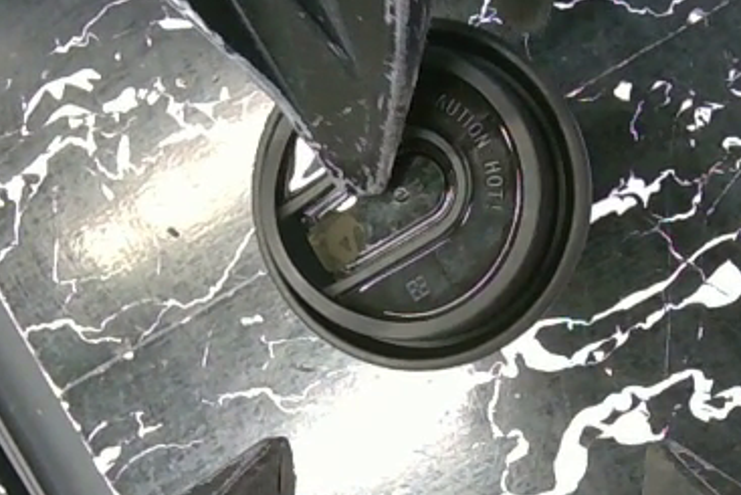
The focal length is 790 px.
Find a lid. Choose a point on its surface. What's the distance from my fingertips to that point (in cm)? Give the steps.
Where the fingertips would meet: at (466, 459), depth ≈ 14.9 cm
Lid: at (420, 196), depth ≈ 19.5 cm
Forward = object depth - fingertip depth = 19.5 - 14.9 = 4.6 cm
Right of the fingertips ≈ -1.2 cm
Down from the fingertips ≈ -5.8 cm
Distance = √(forward² + right² + down²) = √(4.6² + (-1.2)² + (-5.8)²) = 7.5 cm
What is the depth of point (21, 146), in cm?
31.7
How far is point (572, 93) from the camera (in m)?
0.291
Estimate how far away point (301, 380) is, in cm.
31.4
